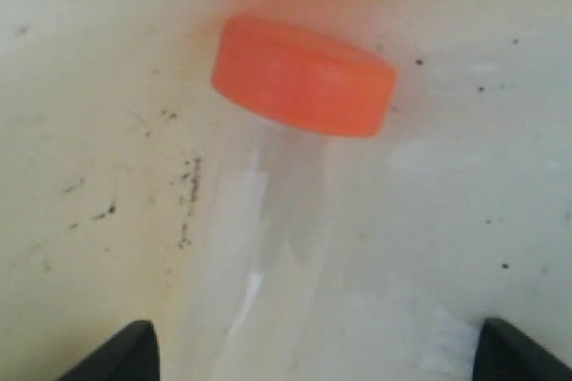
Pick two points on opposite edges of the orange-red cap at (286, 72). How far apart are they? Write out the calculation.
Physical span ≈ 3.3 cm
Edges: (217, 53), (390, 102)
Span in the image = √((390 − 217)² + (102 − 53)²) = 180 px
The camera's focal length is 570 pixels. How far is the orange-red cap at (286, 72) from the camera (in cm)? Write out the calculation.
Depth = focal length × physical span ÷ span in the image = 570 × 3.3 ÷ 180 = 10.4 cm
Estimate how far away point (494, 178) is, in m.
0.114
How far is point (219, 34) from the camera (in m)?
0.114
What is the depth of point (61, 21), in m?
0.086
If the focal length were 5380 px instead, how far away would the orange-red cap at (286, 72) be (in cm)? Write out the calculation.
Depth = focal length × physical span ÷ span in the image = 5380 × 3.3 ÷ 180 = 98.6 cm
